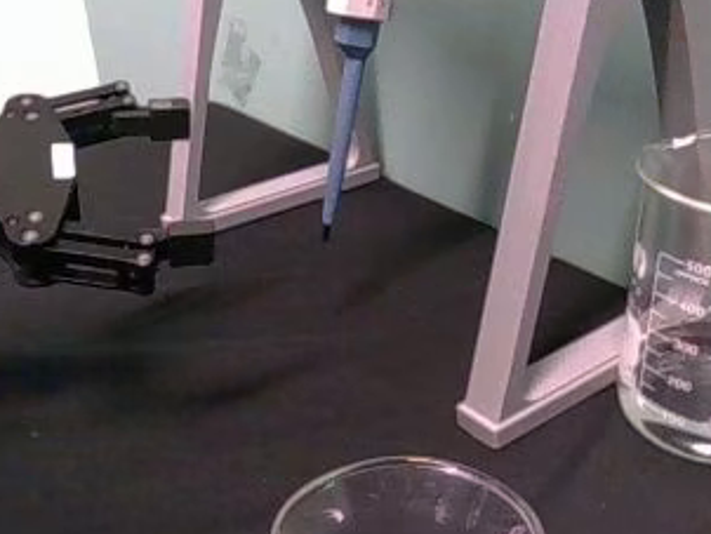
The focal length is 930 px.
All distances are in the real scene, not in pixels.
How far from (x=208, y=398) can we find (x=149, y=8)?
608mm

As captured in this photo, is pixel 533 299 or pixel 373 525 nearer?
pixel 373 525

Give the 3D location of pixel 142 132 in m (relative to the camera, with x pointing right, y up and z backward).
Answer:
(-0.094, 0.059, -0.412)

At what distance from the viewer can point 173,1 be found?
2.914 feet

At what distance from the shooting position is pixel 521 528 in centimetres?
14.9

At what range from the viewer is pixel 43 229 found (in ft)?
1.136

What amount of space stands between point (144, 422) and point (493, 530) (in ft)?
0.984

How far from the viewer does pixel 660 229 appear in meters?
0.358

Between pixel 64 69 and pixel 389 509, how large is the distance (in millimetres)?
1033

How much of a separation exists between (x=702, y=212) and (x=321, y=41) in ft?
1.177

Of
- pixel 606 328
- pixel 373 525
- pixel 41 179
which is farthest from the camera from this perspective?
pixel 606 328

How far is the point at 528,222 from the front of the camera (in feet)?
1.220

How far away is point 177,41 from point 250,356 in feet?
1.698

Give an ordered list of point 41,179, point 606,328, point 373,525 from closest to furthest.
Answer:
point 373,525 → point 41,179 → point 606,328

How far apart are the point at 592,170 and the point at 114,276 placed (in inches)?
11.20

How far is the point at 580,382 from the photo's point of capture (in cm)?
42.2

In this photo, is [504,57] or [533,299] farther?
[504,57]

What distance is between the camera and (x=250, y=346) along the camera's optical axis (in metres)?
0.480

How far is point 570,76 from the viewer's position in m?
0.349

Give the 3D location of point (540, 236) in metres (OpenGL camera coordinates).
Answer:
(0.073, 0.012, -0.369)

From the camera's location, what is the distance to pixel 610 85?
19.29 inches

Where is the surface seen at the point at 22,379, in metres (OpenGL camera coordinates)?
(-0.167, -0.057, -0.461)
